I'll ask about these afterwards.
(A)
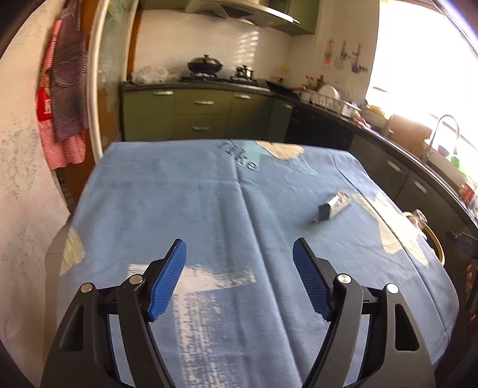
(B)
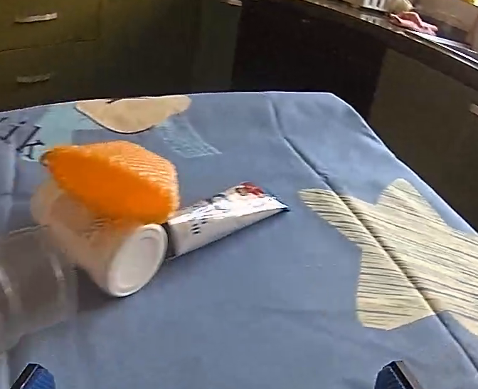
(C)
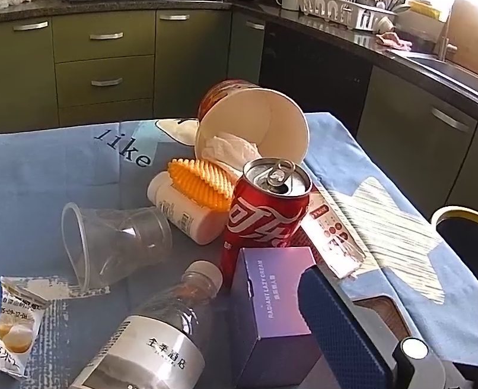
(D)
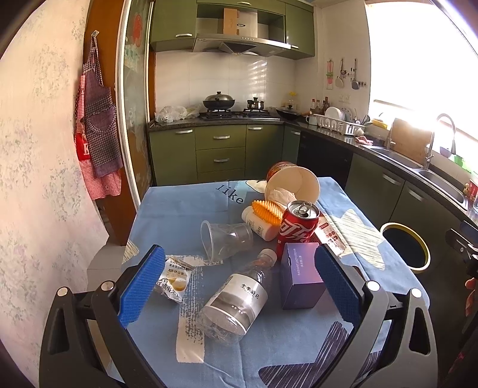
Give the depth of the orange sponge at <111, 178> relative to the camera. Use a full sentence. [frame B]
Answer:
The camera is separated from the orange sponge at <111, 178> by 20.1 cm.
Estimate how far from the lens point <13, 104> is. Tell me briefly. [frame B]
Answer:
The scene depth at point <13, 104> is 136.5 cm.
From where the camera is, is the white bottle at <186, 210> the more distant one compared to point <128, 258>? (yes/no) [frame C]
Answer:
Yes
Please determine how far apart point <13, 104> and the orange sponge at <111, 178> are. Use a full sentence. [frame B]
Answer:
From point <13, 104> to the orange sponge at <111, 178> it is 140.6 cm.
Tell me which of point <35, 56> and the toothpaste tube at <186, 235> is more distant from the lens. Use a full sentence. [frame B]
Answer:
Between point <35, 56> and the toothpaste tube at <186, 235>, the greater distance from the camera belongs to point <35, 56>.
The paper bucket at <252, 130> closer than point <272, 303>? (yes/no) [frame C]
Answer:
No
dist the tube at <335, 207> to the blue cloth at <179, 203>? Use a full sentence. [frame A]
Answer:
Measured point to point, the tube at <335, 207> and the blue cloth at <179, 203> are 20.6 cm apart.
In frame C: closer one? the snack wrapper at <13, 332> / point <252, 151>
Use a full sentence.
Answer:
In the depth comparison of the snack wrapper at <13, 332> and point <252, 151>, the closer one is the snack wrapper at <13, 332>.
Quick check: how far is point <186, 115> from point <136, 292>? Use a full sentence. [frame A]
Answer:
In the real scene, point <186, 115> and point <136, 292> are separated by 143.7 cm, point to point.
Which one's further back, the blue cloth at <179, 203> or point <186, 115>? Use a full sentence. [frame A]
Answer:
When the blue cloth at <179, 203> and point <186, 115> are compared by camera distance, the farther is point <186, 115>.
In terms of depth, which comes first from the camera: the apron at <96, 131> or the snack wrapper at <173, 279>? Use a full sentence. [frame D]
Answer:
Measured from the camera, the closer of the apron at <96, 131> and the snack wrapper at <173, 279> is the snack wrapper.
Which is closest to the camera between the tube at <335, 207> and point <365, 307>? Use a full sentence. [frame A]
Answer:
When the tube at <335, 207> and point <365, 307> are compared by distance to the camera, the closer is point <365, 307>.
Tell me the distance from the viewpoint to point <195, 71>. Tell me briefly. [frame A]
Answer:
The camera is separated from point <195, 71> by 128.3 cm.
